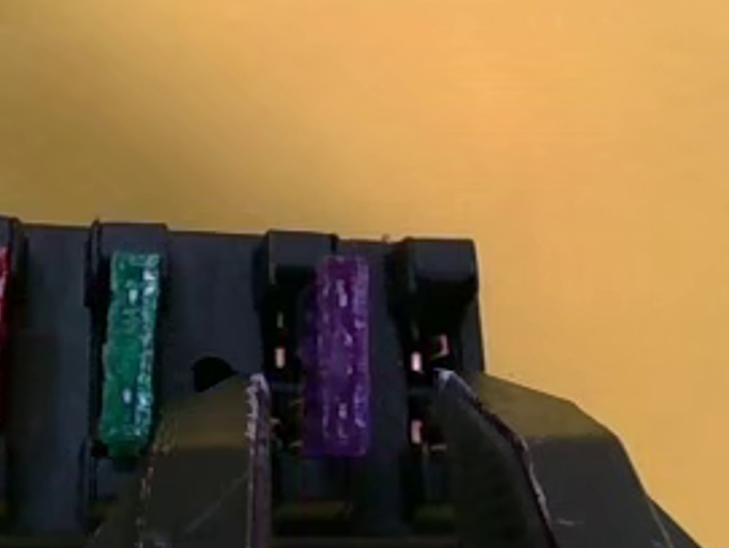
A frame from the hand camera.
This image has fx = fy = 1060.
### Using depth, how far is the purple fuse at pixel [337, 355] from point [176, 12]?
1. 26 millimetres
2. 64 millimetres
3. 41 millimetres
2.

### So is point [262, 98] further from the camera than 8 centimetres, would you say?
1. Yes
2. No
1.

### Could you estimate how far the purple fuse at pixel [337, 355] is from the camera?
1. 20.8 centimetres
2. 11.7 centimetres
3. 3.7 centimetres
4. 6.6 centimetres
2.

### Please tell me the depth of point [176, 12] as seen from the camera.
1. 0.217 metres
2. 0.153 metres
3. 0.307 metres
2.

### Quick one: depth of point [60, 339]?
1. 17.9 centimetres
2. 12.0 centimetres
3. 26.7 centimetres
2.

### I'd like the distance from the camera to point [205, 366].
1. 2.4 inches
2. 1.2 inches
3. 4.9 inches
3.

